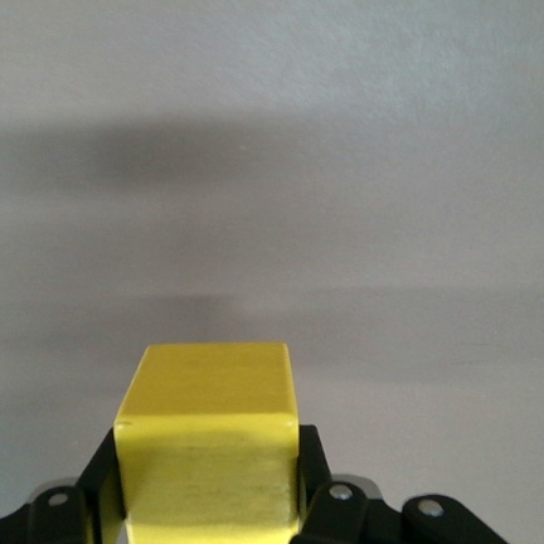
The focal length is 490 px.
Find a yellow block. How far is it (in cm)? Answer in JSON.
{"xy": [207, 421], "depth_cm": 12.8}
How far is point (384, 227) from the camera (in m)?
0.23
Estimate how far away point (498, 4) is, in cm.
19.9
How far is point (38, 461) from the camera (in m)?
0.28
